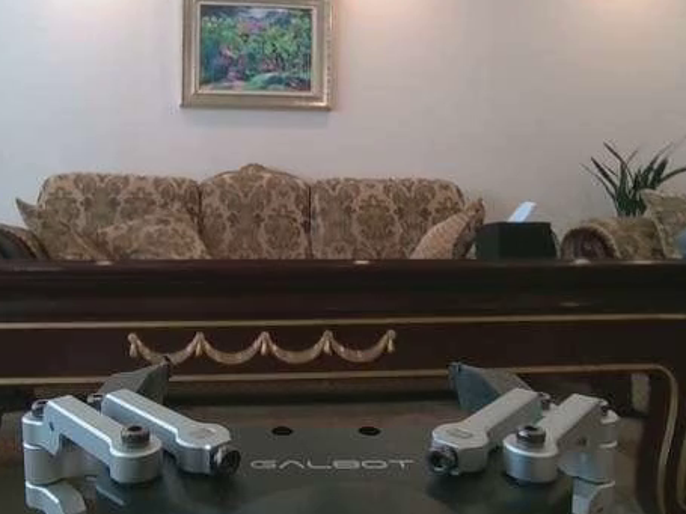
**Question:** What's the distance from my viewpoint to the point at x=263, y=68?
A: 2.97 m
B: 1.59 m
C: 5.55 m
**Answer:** A

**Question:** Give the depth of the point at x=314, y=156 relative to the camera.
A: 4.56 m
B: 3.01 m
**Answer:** B

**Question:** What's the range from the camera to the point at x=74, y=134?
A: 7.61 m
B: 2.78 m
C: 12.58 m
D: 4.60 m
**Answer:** B

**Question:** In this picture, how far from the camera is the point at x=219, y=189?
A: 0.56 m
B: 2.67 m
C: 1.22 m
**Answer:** B

